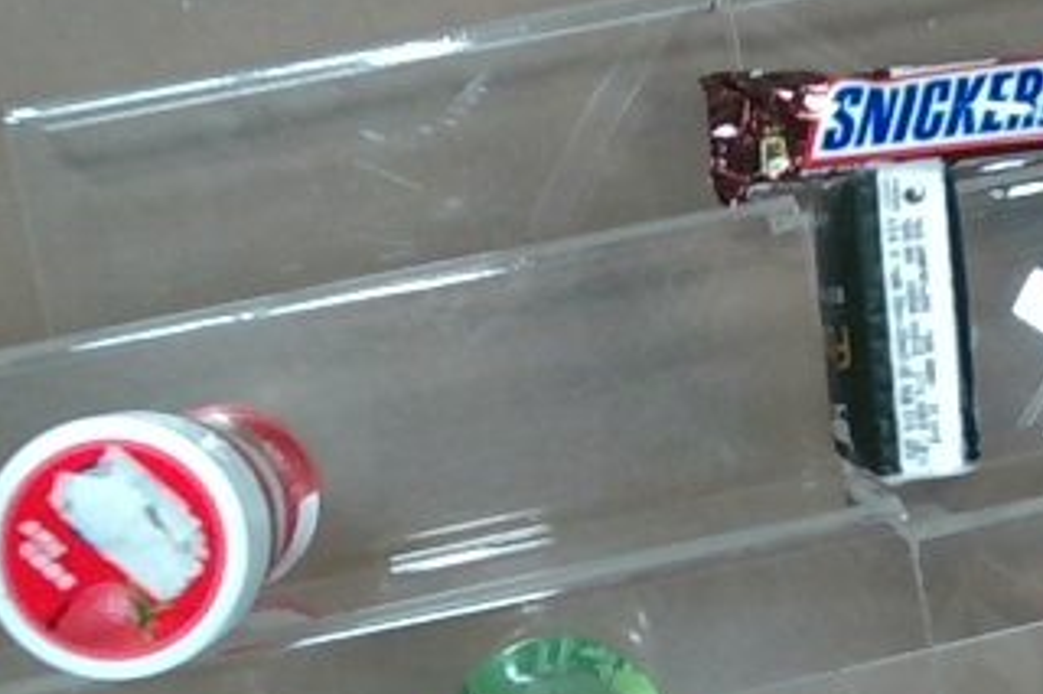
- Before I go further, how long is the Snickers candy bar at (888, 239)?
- Physically, the Snickers candy bar at (888, 239) is about 0.074 metres in length.
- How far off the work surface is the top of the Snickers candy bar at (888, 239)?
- The top of the Snickers candy bar at (888, 239) is 0.144 metres above the work surface.
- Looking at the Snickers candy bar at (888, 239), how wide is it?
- For the Snickers candy bar at (888, 239), the width is 0.035 metres.
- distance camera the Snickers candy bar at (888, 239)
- Judging by eye, the Snickers candy bar at (888, 239) is 0.295 metres from the camera.
